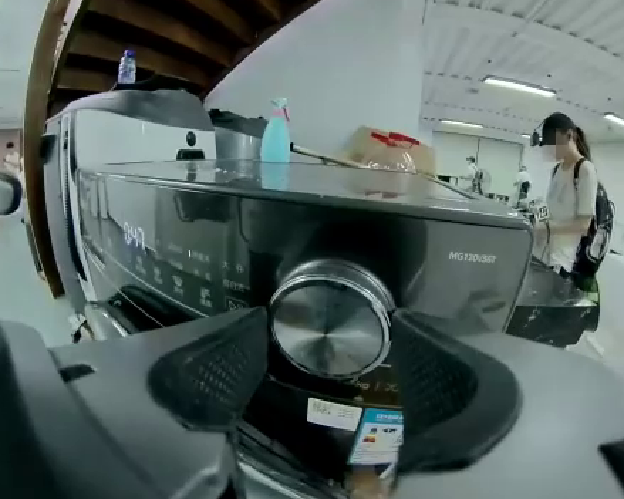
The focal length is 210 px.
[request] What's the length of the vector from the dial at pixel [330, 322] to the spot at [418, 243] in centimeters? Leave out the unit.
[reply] 5.7
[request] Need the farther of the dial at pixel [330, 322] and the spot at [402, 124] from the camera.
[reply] spot at [402, 124]
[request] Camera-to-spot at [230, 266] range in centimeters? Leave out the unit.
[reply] 13.2
